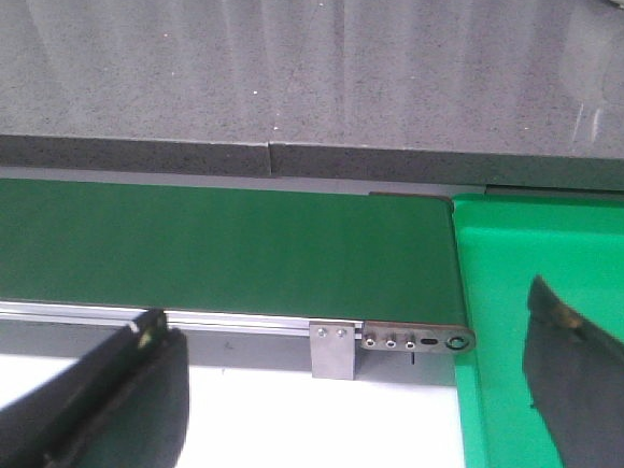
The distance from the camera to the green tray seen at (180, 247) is 442 mm.
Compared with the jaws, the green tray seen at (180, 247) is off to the left.
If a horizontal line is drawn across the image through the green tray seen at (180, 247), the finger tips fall below it.
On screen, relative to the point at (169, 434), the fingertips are higher.
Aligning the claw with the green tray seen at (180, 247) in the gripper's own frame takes 139 mm to the left and 124 mm down.
